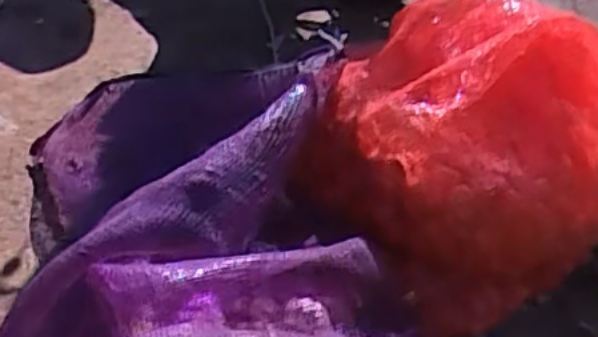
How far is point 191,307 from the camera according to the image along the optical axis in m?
0.675

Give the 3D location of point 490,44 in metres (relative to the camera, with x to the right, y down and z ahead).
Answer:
(0.203, -0.132, 0.866)

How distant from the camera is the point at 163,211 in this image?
0.738 metres

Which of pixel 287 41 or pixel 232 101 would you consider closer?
pixel 232 101

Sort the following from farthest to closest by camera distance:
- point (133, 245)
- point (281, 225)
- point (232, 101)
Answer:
point (232, 101) → point (281, 225) → point (133, 245)

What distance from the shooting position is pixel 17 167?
1.055m

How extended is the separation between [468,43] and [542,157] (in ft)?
0.494

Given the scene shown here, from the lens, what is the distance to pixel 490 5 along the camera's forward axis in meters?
0.883

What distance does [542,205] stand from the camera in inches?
33.46

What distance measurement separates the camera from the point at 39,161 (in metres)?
1.056

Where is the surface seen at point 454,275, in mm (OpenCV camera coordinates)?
(169, 116, 885)

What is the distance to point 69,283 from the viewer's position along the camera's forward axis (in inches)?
28.31

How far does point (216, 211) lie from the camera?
2.461 feet

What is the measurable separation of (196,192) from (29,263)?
27.6cm

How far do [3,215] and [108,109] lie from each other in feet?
0.622

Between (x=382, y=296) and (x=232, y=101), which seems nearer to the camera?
(x=382, y=296)

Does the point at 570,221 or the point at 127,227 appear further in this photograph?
the point at 570,221

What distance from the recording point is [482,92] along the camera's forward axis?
0.845m

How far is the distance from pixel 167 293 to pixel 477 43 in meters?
0.436

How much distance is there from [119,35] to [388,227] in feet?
2.464

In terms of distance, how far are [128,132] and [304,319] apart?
0.412 meters

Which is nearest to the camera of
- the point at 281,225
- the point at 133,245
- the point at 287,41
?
the point at 133,245

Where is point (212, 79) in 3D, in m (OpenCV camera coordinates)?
(-0.106, -0.109, 0.976)
